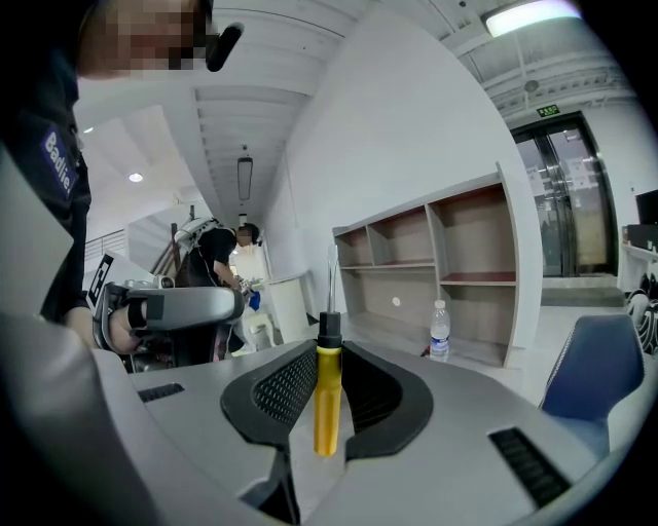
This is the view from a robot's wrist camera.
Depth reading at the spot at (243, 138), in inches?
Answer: 59.0
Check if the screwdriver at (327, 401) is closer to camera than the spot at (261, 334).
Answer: Yes.
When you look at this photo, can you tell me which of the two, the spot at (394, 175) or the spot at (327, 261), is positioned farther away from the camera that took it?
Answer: spot at (327, 261)
